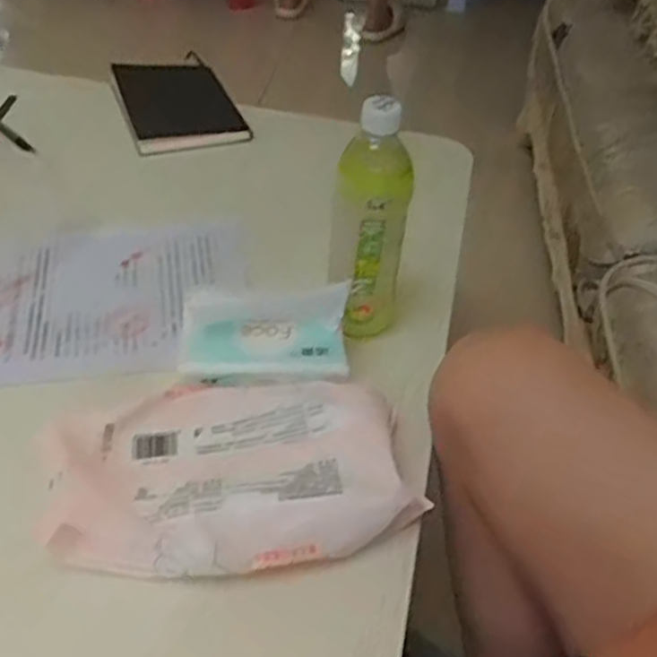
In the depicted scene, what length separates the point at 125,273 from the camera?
2.270ft

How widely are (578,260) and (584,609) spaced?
1.745 ft

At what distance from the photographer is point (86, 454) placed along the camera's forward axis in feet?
1.639

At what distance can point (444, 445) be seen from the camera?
538mm

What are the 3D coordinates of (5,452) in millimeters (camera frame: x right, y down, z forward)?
(-235, 90, 521)

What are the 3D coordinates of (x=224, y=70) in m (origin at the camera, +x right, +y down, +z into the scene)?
(-0.384, -0.953, 2.637)

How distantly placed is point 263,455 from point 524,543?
0.192 metres

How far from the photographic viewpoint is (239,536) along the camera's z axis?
0.468 m

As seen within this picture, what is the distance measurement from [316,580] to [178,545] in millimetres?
102

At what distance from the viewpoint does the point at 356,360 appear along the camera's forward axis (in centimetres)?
65.4

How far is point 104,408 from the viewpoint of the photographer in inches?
21.01

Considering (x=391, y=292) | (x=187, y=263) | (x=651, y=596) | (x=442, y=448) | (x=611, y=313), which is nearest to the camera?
(x=651, y=596)

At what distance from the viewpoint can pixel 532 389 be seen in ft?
1.607

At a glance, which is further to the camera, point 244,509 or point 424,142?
point 424,142

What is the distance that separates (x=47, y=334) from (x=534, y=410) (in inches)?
16.33

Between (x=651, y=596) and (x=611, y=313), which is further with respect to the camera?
(x=611, y=313)

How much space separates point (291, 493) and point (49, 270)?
35.9 centimetres

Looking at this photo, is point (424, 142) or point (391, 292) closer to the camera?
point (391, 292)

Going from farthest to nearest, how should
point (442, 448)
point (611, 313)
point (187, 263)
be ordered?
1. point (611, 313)
2. point (187, 263)
3. point (442, 448)

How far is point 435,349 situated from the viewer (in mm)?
663

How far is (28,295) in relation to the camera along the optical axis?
0.660 m

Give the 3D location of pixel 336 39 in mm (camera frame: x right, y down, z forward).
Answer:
(25, -892, 2210)

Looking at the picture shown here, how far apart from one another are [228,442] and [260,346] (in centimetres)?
8.2
